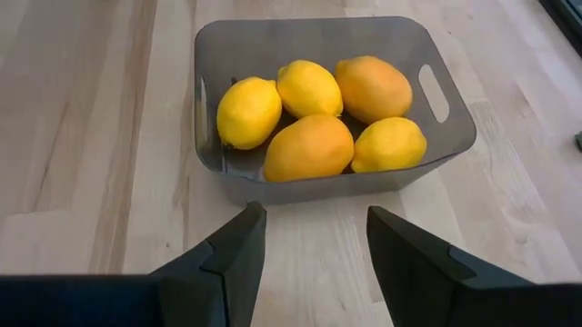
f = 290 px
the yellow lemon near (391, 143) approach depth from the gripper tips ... 125 millimetres.
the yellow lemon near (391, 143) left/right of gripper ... Right.
